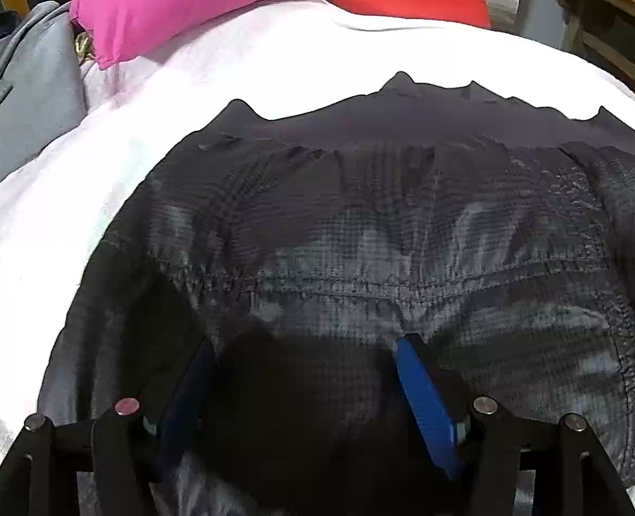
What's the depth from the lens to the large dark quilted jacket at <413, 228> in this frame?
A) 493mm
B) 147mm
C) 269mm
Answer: B) 147mm
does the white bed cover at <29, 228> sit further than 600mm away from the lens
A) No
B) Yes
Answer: A) No
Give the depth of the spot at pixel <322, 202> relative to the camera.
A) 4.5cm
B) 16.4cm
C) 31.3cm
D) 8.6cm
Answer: B) 16.4cm
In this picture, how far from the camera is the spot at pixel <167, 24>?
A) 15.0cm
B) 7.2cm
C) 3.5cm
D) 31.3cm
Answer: D) 31.3cm
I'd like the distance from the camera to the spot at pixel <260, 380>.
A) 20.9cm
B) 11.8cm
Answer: B) 11.8cm
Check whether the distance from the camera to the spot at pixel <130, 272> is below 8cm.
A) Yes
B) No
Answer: B) No
